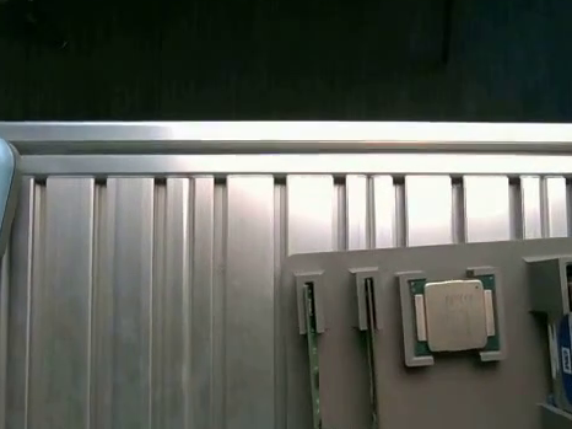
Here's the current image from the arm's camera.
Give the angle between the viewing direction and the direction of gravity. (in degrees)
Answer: Approx. 11°.
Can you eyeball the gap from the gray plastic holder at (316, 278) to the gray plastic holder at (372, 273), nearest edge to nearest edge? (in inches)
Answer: Approx. 0.6 in.
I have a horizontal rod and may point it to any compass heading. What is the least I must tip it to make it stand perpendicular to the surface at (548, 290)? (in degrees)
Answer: Approx. 1°.
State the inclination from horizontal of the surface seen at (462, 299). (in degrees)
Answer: Approx. 2°.
